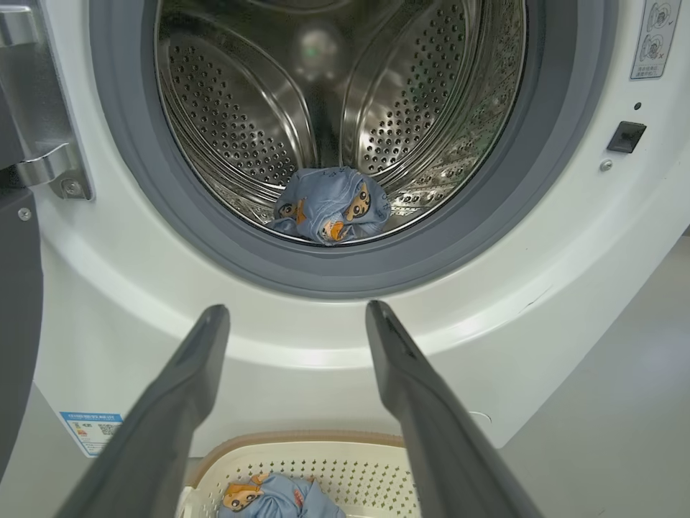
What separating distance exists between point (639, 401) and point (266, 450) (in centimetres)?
63.2

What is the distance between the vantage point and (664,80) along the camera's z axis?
0.23 m

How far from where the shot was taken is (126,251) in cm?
24.1

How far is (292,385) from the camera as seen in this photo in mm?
348

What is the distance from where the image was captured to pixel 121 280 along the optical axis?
0.25 metres

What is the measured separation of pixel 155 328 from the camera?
0.27 metres

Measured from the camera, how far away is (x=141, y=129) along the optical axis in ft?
0.64

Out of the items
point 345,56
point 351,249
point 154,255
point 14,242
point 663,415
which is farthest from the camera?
point 663,415

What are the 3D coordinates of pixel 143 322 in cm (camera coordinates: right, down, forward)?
(-16.0, 5.1, 26.6)

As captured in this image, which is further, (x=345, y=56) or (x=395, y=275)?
(x=345, y=56)

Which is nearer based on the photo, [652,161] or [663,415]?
[652,161]

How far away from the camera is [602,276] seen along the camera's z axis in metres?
0.31

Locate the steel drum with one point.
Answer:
(251, 122)

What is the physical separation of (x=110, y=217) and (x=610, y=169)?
35.5 centimetres

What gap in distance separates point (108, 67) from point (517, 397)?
48.6cm

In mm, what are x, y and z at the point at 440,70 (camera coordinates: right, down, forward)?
(123, -245, 466)

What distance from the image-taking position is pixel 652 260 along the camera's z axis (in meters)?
0.31

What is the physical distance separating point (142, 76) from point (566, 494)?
0.65 meters
